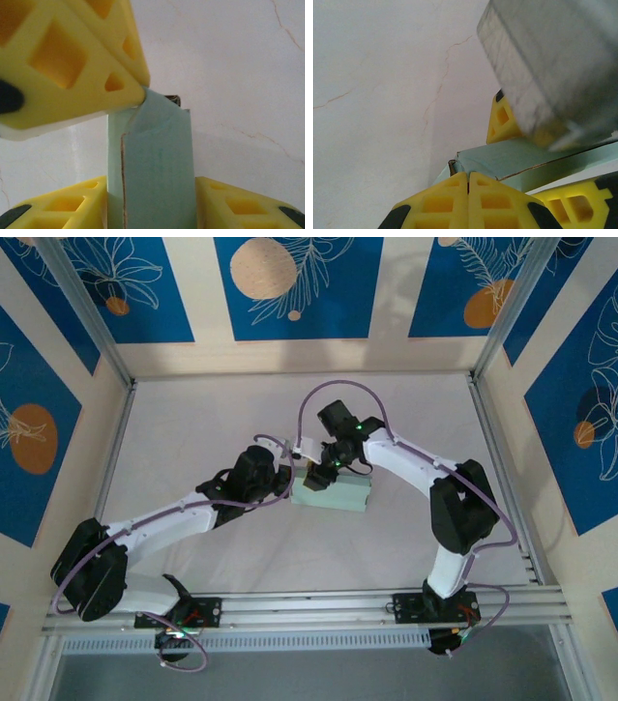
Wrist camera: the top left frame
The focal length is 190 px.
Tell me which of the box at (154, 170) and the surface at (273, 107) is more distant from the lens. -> The surface at (273, 107).
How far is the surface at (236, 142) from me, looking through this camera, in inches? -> 7.7 in.
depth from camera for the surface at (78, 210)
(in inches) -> 2.4 in.
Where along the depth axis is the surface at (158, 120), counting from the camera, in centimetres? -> 6.2 cm.
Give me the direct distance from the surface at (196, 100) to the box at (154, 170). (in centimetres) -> 15.8 cm.
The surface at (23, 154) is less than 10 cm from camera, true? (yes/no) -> No.
